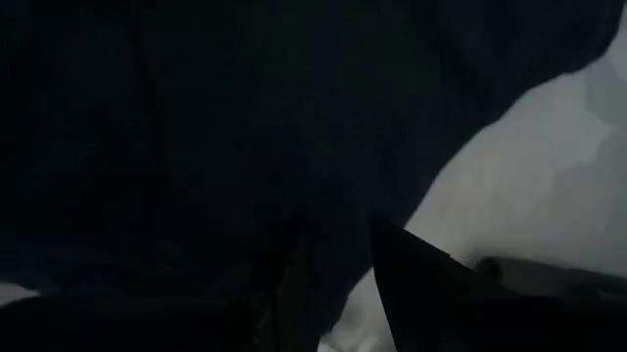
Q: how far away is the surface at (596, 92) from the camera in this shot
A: Roughly 0.194 metres from the viewpoint.
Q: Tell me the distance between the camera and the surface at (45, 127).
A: Depth: 0.112 metres.
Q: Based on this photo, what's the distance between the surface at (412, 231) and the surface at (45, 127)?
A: Close to 0.162 metres.
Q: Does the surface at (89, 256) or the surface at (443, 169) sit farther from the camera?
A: Looks like the surface at (443, 169).
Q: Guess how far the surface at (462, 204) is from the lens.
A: 0.172 metres, roughly.
